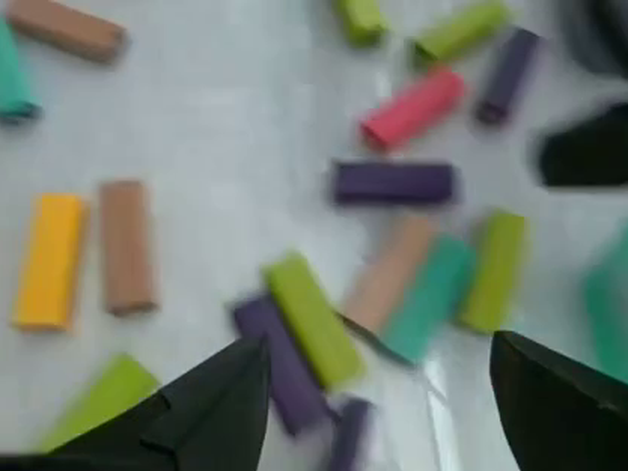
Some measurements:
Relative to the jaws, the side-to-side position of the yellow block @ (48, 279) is 15.7 centimetres left.
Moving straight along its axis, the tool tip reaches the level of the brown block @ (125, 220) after 16.7 centimetres.
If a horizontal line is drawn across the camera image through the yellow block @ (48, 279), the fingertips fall below it.
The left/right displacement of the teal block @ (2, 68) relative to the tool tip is 21.1 centimetres left.
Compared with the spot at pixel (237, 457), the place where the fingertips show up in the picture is higher.
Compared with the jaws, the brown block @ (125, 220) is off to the left.
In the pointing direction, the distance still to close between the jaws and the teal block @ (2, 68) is 22.7 centimetres.
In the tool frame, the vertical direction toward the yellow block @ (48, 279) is down.
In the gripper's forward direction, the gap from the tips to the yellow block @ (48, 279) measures 14.2 centimetres.
